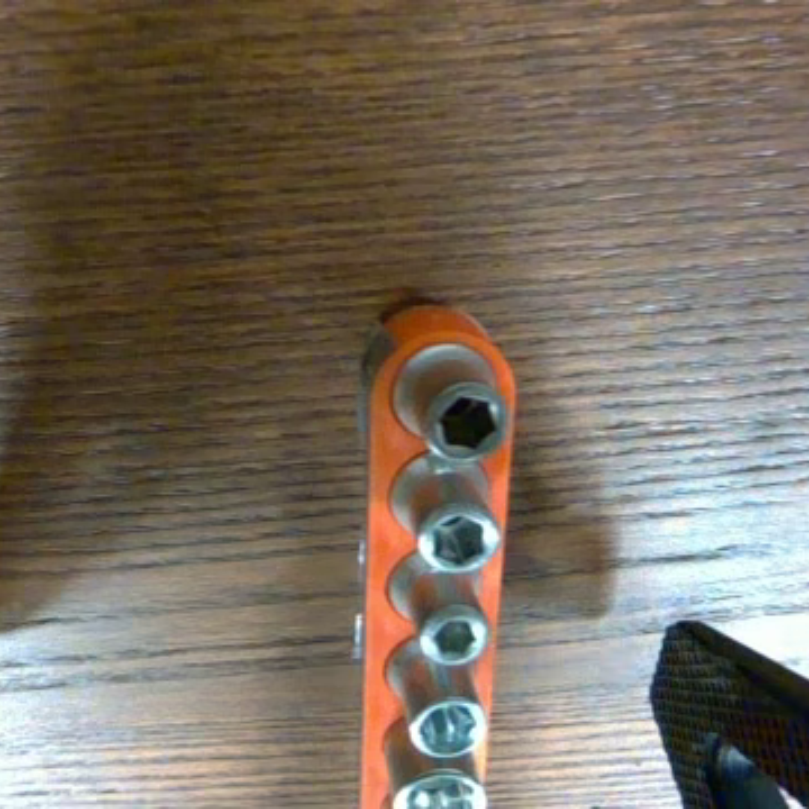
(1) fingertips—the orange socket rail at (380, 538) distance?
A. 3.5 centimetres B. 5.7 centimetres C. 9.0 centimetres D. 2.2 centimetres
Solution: D.
